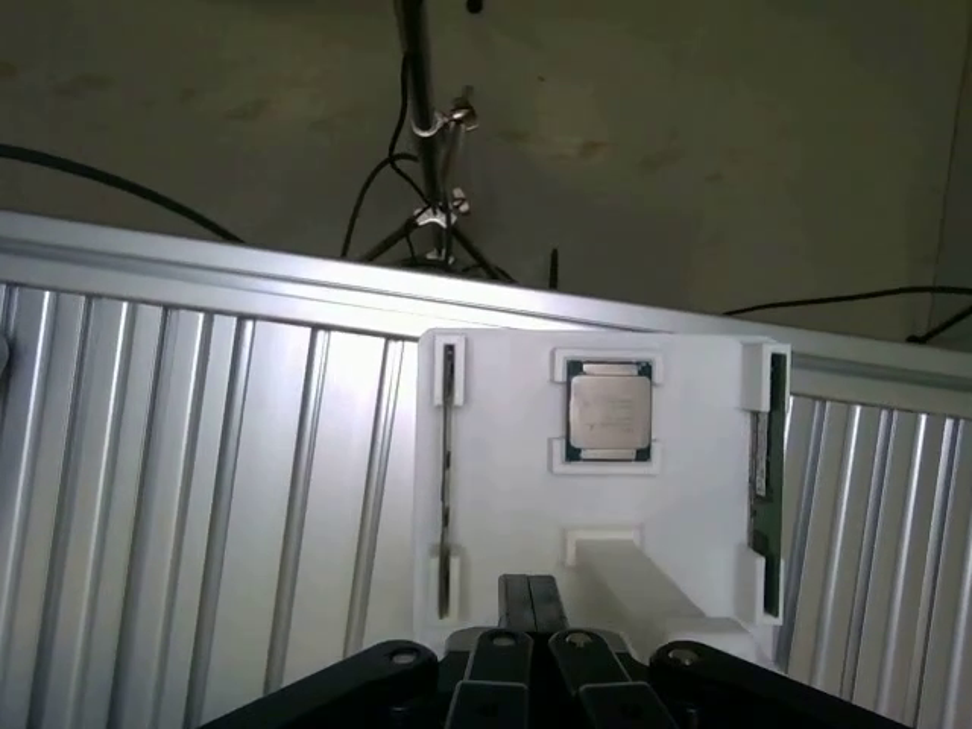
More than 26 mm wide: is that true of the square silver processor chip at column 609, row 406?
yes
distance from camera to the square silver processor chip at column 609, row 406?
307 mm
